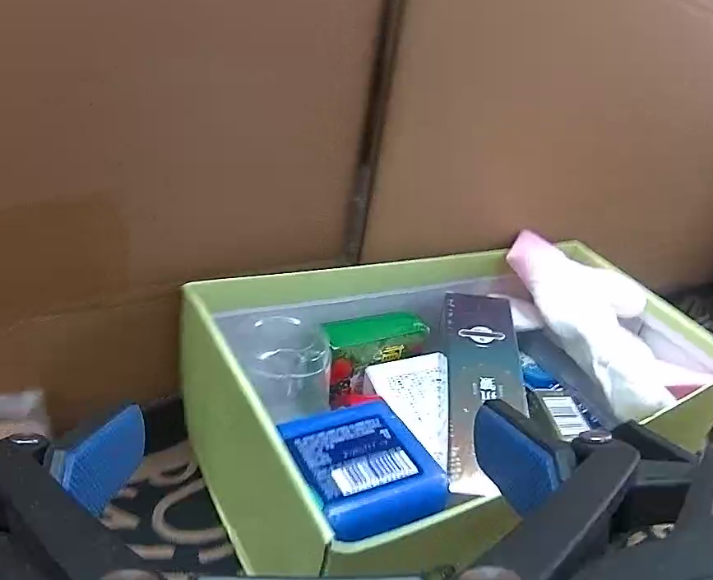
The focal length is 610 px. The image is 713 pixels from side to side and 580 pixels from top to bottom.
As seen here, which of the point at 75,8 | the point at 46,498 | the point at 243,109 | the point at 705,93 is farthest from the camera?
the point at 705,93

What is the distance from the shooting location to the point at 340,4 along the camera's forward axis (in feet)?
0.830

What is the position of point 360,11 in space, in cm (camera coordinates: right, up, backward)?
(0.3, 12.6, -26.0)

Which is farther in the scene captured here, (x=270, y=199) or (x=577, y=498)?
(x=270, y=199)

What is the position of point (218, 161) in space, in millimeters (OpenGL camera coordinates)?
(-60, 56, -259)

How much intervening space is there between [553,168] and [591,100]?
0.173 ft

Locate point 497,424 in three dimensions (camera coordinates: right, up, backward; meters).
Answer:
(0.029, -0.028, -0.122)

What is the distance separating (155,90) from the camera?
228 mm

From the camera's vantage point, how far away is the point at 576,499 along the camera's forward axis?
3.24 inches

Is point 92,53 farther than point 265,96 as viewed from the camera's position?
No

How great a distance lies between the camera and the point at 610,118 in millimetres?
388

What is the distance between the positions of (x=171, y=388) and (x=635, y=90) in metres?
0.361

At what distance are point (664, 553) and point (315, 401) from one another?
0.244 metres

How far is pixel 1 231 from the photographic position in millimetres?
220

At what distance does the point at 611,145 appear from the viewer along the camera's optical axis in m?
0.401

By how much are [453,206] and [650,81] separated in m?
0.195

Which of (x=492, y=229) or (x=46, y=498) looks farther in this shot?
(x=492, y=229)

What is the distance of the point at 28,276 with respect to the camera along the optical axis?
9.24 inches

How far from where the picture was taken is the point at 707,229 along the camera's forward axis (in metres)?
0.545

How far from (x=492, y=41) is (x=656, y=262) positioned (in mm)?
310

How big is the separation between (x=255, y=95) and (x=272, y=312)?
0.352ft

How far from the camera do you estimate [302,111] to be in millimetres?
270

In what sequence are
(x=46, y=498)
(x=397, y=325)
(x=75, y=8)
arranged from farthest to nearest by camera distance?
(x=397, y=325) → (x=75, y=8) → (x=46, y=498)
